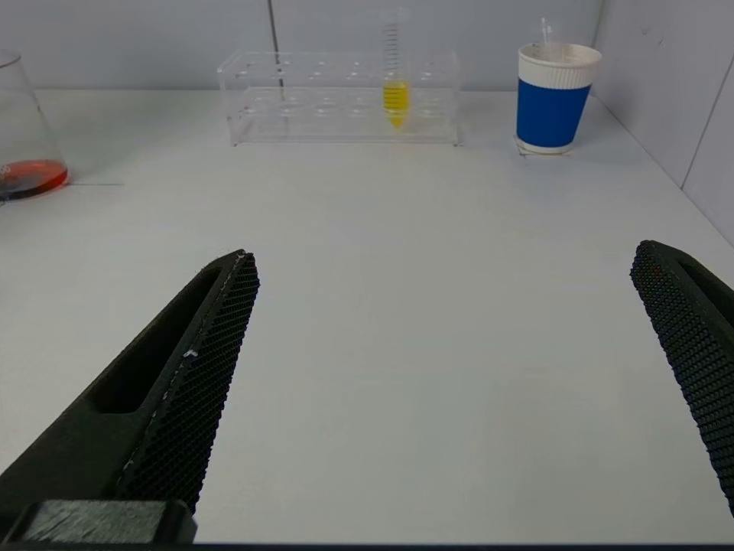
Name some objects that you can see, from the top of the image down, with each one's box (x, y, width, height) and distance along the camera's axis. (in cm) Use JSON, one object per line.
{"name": "yellow test tube", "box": [382, 22, 28, 107], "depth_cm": 49.3}
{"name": "blue paper cup", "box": [516, 43, 86, 112], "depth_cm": 44.8}

